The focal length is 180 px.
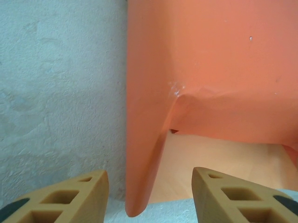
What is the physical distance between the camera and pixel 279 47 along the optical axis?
0.315ft

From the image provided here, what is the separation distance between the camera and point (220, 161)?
0.521 ft

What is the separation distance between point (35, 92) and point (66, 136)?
0.037 metres

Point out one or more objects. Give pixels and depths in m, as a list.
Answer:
- paper [210, 70]: 0.083 m

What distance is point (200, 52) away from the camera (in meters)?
0.084

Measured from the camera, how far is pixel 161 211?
13.4 centimetres

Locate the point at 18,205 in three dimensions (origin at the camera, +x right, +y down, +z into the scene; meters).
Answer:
(-0.043, 0.032, 0.061)

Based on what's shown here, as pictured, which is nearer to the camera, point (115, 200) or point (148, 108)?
point (148, 108)

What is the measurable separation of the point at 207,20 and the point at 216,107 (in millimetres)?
43

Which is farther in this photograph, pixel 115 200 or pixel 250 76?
pixel 115 200

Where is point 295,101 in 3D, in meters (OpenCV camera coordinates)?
(0.077, -0.005, 0.094)

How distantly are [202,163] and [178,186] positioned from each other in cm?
2.9

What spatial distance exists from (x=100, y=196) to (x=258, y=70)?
0.097 metres

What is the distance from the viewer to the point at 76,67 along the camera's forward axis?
0.135 metres

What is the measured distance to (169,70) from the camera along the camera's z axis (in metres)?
0.082

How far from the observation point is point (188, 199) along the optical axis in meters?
0.142

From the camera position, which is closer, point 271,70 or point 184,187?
point 271,70

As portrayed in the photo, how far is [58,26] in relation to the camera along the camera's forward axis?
0.136 metres
